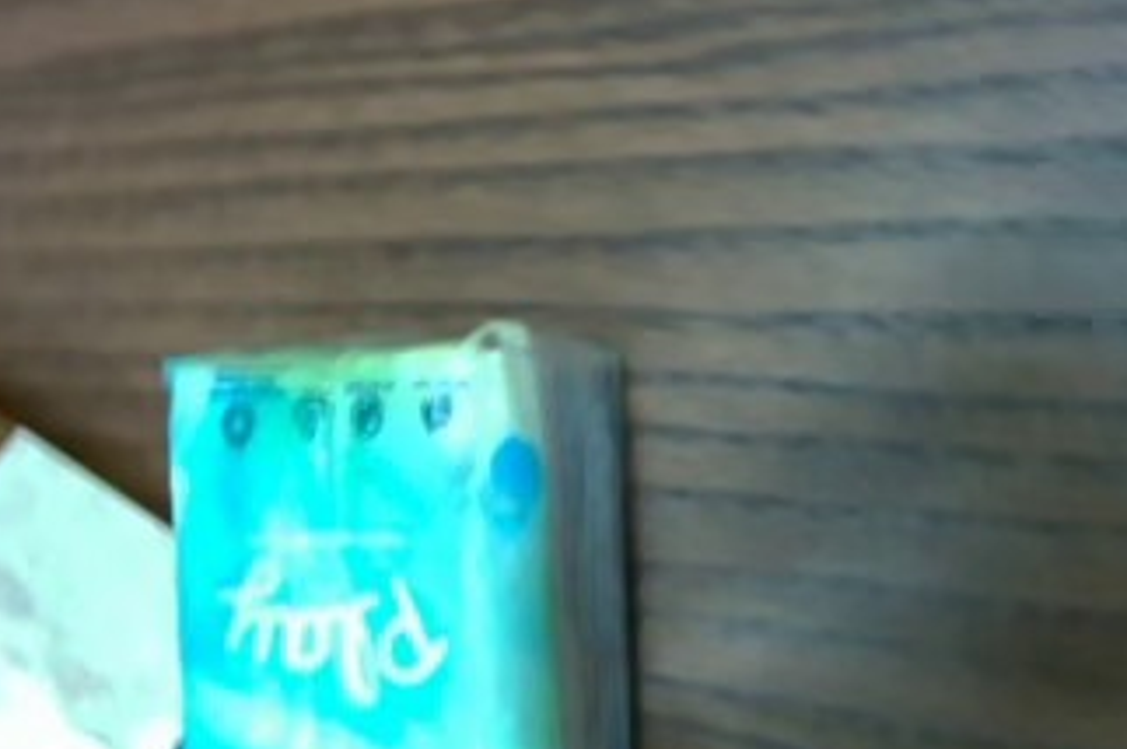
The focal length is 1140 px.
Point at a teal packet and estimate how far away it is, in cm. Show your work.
Location: (390, 470)
Endpoints: (182, 674), (626, 659)
Size in pixels = √((626 − 182)² + (674 − 659)²) = 444 px
Physical size ≈ 5.1 cm
Distance = focal length × physical size / size in pixels = 1140 × 5.1 / 444 = 13.1 cm
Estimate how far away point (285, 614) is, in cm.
12.5
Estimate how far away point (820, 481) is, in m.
0.14
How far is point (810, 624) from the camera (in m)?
0.14
